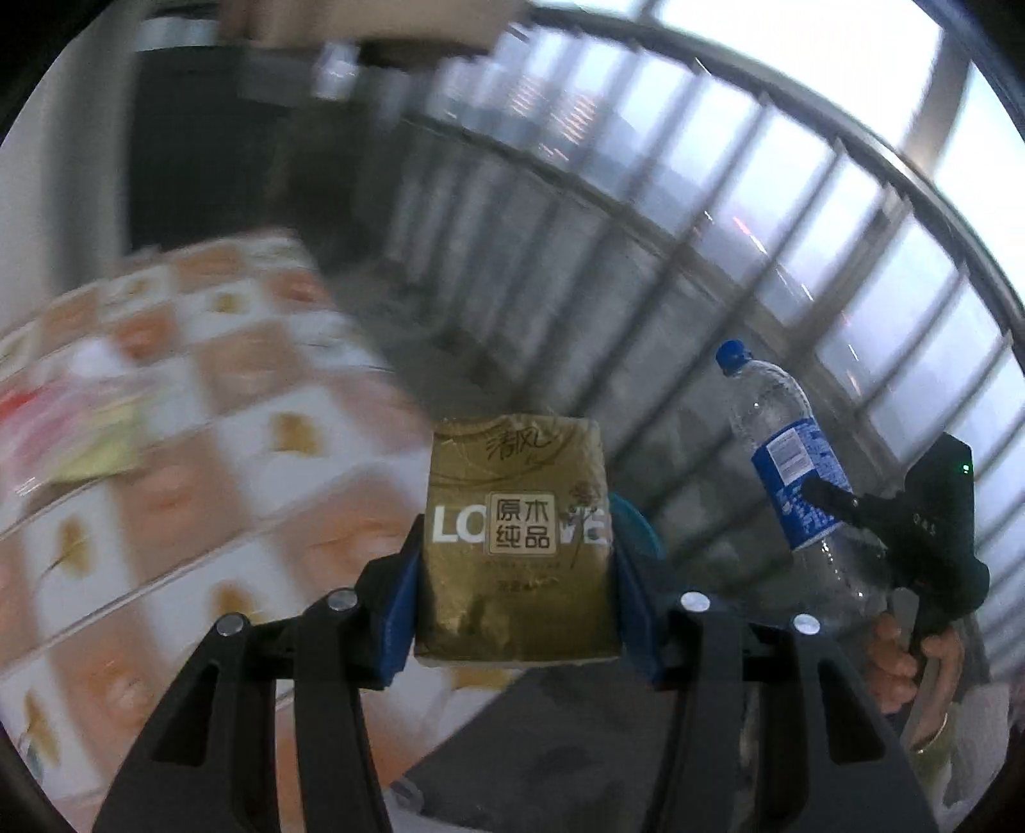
> Is the gold tissue pack too wide for gripper fingers that max out at 42 mm?
(A) No
(B) Yes
B
> Hey, the place where the railing at pixel [507, 241] is: how would the gold tissue pack at pixel [517, 530] have to move to get there, in the camera's left/right, up/down and forward/back?
(A) 16 mm to the left, 529 mm up and 856 mm forward
(B) 16 mm to the left, 529 mm down and 856 mm forward
A
